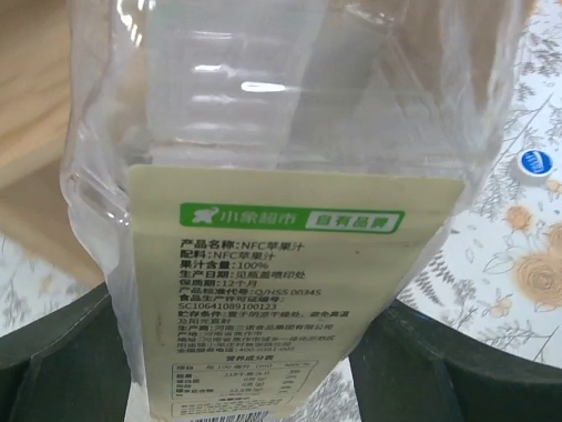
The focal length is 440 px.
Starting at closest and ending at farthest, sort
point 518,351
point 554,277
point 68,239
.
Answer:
point 68,239
point 518,351
point 554,277

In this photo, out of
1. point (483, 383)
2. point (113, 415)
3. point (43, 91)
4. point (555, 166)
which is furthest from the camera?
point (555, 166)

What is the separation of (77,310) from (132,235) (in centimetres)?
4.2

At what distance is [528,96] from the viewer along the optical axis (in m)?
0.441

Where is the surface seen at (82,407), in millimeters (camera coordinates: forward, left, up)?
(88, 43, -42)

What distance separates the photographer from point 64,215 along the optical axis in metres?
0.303

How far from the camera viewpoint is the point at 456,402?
0.229ft

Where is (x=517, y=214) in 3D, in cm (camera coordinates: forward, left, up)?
(38.7, -20.2, -0.4)

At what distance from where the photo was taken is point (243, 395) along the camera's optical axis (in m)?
0.125

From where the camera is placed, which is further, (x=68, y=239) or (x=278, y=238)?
(x=68, y=239)

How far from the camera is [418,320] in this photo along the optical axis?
0.100 meters

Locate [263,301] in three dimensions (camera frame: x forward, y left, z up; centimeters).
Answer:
(8.9, 0.4, -1.9)

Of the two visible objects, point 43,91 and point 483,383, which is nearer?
point 483,383

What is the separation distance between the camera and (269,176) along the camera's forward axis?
0.219ft

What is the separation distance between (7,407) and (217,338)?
46mm

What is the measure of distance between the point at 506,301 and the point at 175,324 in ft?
1.096

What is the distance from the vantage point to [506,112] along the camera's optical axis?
1.348ft

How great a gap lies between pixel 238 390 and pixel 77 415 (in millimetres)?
48

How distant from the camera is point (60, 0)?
0.255 metres

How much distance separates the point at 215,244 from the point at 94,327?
0.043 m

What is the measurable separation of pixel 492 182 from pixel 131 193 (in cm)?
40.0

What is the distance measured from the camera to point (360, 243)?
80 millimetres
